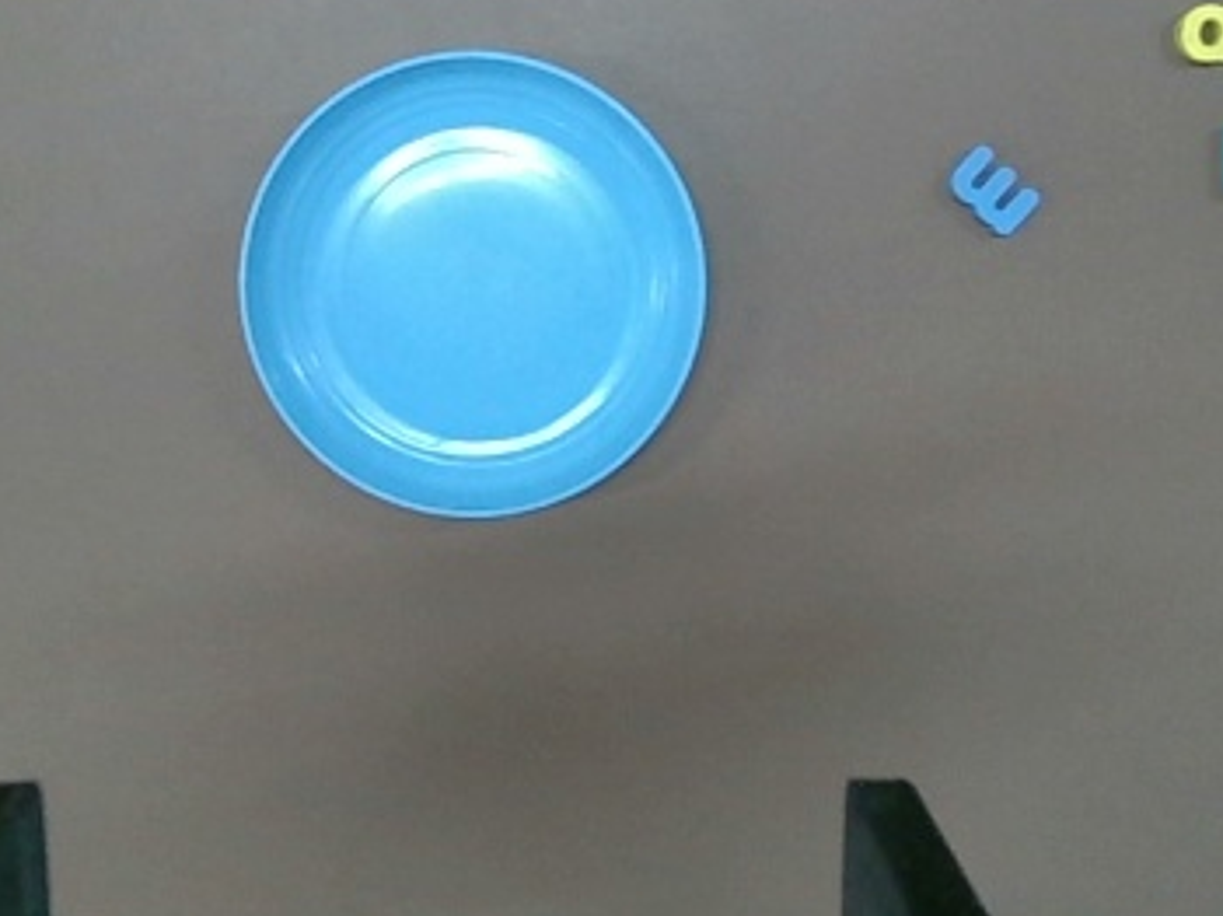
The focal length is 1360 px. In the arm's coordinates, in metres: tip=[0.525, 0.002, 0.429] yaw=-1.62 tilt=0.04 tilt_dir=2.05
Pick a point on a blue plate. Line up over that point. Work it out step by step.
Blue plate: pixel (473, 284)
Where the gripper would land: (548, 333)
Error right in the picture ~ -0.032 m
Error up in the picture ~ 0.022 m
Picture right, in the arm's axes = (cos(yaw), sin(yaw)) = (cos(-1.62), sin(-1.62)) = (-0.049, -0.999)
Picture up, in the arm's axes = (-sin(yaw), cos(yaw)) = (0.999, -0.049)
Move = error right * picture right + error up * picture up = -0.032 * (-0.049, -0.999) + 0.022 * (0.999, -0.049) = (0.024, 0.031) m
New position = tip + move = (0.525, 0.002) + (0.024, 0.031) = (0.549, 0.033) m
Distance to move = sqrt(0.024**2 + 0.031**2) = 0.039 m
Lined up before moving (within 0.02 m)? 0.039 >= 0.02, so no
